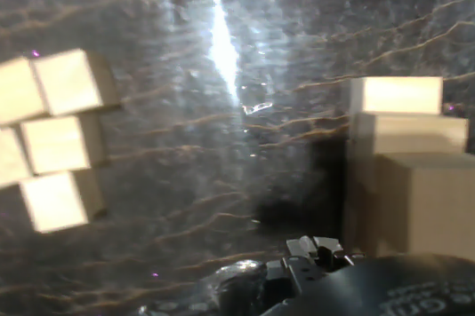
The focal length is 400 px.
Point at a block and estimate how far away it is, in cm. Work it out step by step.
Pixel: (73, 71)
Opposite edges: (44, 90), (111, 72)
Apparent size = √((111 − 44)² + (90 − 72)²) = 69 px
Actual size ≈ 6.5 cm
Distance = focal length × actual size / apparent size = 400 × 6.5 / 69 = 37.7 cm
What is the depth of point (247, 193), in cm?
41.3
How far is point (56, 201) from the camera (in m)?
0.374
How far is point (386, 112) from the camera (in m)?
0.331
